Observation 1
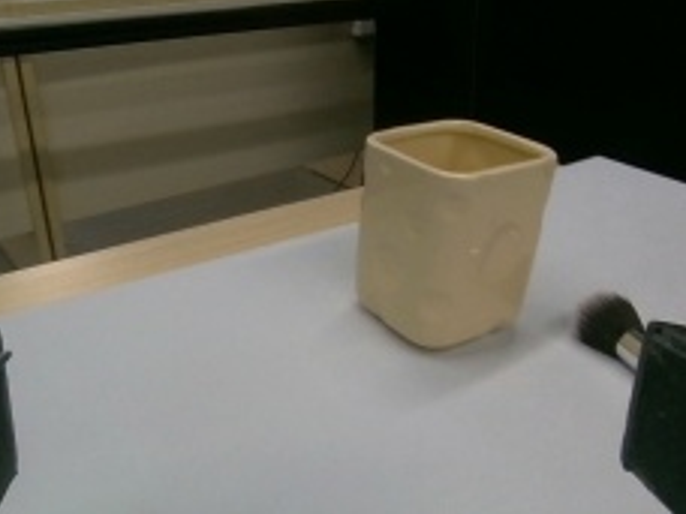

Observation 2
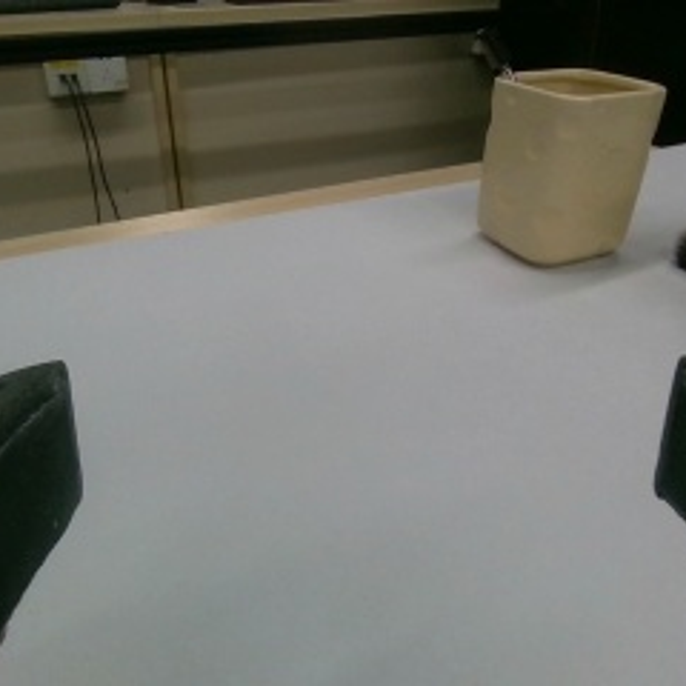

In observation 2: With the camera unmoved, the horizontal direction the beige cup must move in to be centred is left.
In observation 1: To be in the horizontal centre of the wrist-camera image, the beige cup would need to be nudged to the left.
